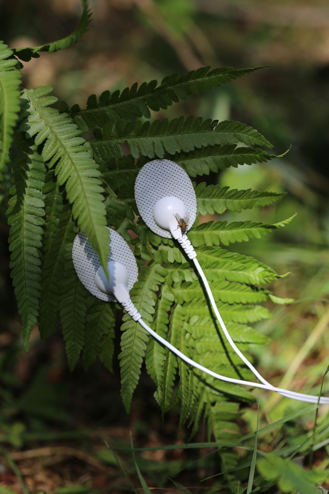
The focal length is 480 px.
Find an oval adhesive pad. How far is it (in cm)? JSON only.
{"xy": [162, 187], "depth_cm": 22.9}
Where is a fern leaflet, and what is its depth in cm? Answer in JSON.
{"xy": [27, 235], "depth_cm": 21.7}
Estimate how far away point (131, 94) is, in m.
0.222
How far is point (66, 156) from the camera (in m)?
0.209
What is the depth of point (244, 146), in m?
0.218
